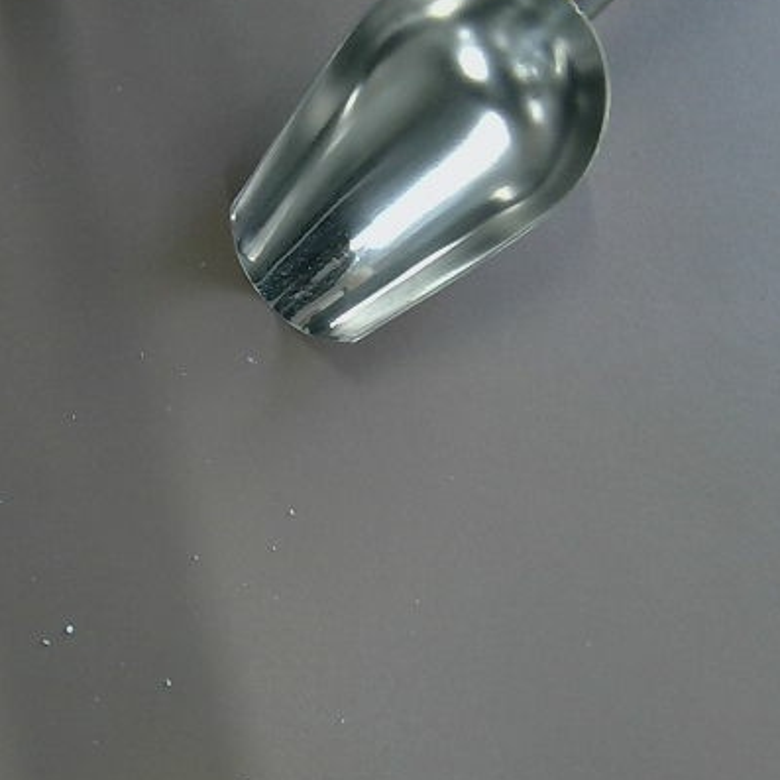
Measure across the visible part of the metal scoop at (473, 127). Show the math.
Real span ≈ 9.4 cm
Edge pixels: (362, 16), (551, 205)
Span in the image = √((551 − 362)² + (205 − 16)²) = 267 px
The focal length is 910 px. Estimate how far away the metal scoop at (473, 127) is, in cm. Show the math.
Depth = focal length × real span / span in the image = 910 × 9.4 / 267 = 32.0 cm
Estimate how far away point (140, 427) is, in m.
0.364
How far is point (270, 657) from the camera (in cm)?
36.4
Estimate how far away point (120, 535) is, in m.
0.366
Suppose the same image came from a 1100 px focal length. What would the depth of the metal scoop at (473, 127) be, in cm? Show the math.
Depth = focal length × real span / span in the image = 1100 × 9.4 / 267 = 38.7 cm
